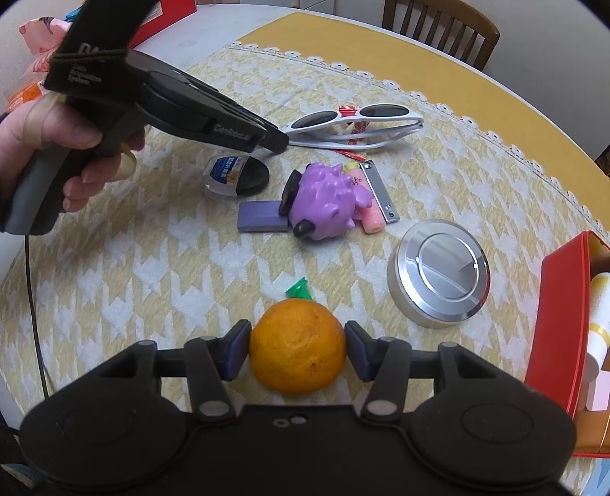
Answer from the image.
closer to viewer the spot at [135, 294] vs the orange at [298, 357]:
orange at [298, 357]
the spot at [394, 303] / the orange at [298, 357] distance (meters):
0.097
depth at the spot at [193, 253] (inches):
7.8
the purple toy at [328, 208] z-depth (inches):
6.5
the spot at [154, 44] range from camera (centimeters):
36.0
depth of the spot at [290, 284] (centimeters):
19.0
